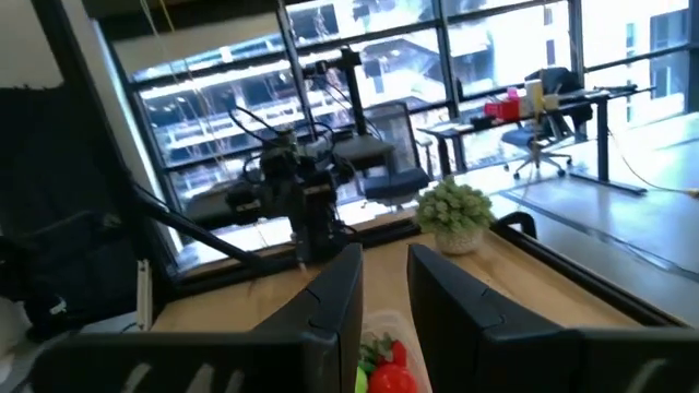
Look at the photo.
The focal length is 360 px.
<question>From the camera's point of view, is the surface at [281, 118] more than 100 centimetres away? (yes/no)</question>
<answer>Yes.</answer>
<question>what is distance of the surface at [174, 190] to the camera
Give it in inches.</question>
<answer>About 134.1 inches from the camera.</answer>
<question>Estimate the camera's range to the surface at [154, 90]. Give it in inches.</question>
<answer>Close to 125.4 inches.</answer>
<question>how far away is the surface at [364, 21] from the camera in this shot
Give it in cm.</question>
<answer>337.6 centimetres.</answer>
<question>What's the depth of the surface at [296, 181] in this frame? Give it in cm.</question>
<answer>Approximately 62.9 centimetres.</answer>
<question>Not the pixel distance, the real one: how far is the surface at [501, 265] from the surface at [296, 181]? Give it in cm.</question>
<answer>Roughly 40.3 centimetres.</answer>
